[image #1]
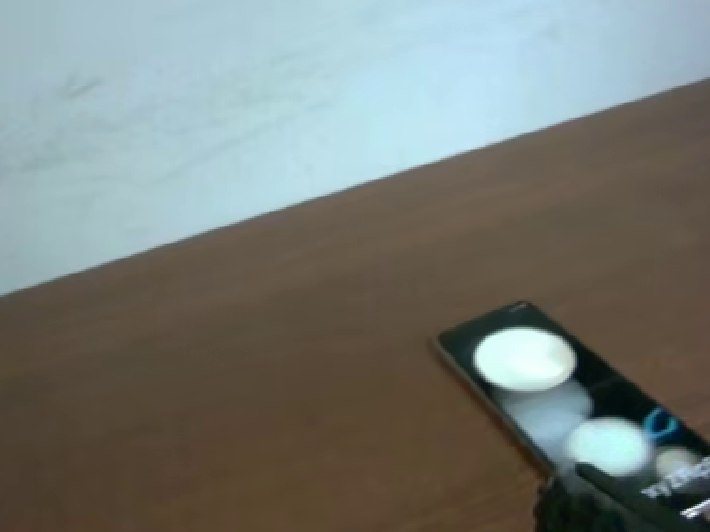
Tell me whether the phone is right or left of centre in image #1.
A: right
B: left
A: right

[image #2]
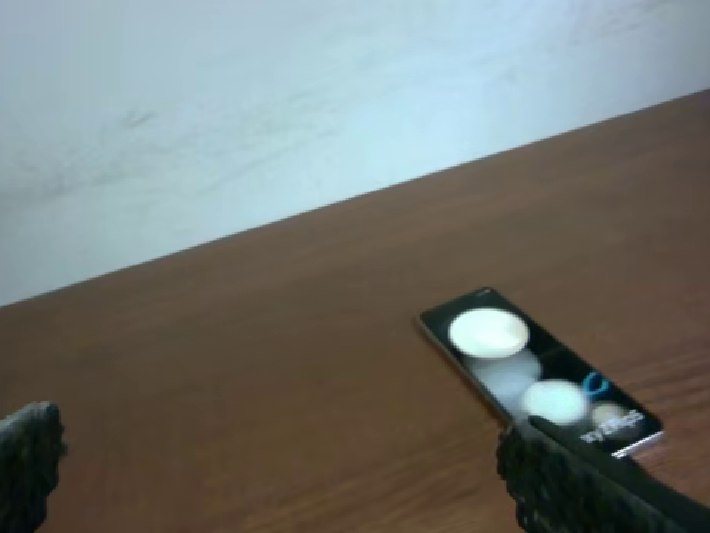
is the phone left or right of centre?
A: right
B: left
A: right

